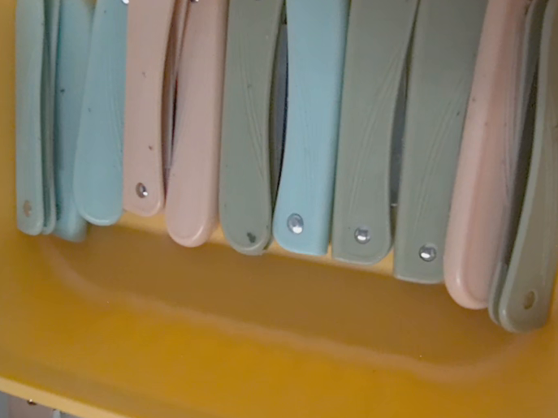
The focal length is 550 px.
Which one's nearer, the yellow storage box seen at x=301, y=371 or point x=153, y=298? The yellow storage box seen at x=301, y=371.
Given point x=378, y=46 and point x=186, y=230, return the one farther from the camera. Point x=186, y=230.
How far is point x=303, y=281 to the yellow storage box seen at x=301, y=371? 1.3 inches.
